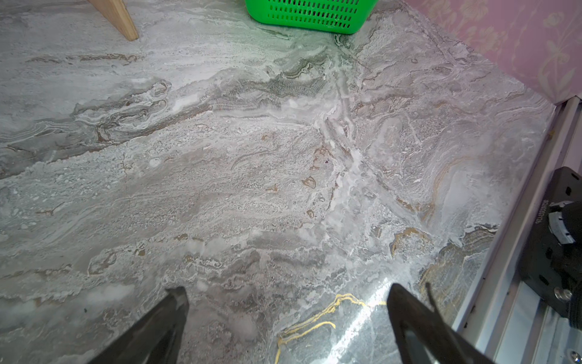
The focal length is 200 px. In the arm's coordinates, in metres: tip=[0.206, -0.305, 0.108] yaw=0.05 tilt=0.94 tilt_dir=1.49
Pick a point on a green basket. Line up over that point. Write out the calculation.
Green basket: at (330, 15)
Where the gripper would land: (270, 291)
Offset right in the image ≈ 0.079 m
Offset up in the image ≈ 0.364 m
Image right, in the arm's axes = (cos(yaw), sin(yaw)) = (cos(0.05), sin(0.05)) = (0.999, 0.050)
Image up, in the arm's axes = (-sin(yaw), cos(yaw)) = (-0.050, 0.999)
Move = offset right × image right + offset up × image up = 0.079 × (0.999, 0.050) + 0.364 × (-0.050, 0.999) = (0.061, 0.368) m
New position = tip + move = (0.206, -0.305) + (0.061, 0.368) = (0.267, 0.063) m
Length of the move = √(0.061² + 0.368²) = 0.373 m
Already lined up (within 0.02 m)? 0.373 ≥ 0.02, so no
